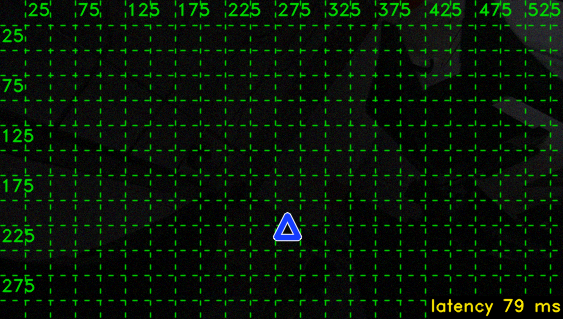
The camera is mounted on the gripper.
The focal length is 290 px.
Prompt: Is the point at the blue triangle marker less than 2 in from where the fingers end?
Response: No

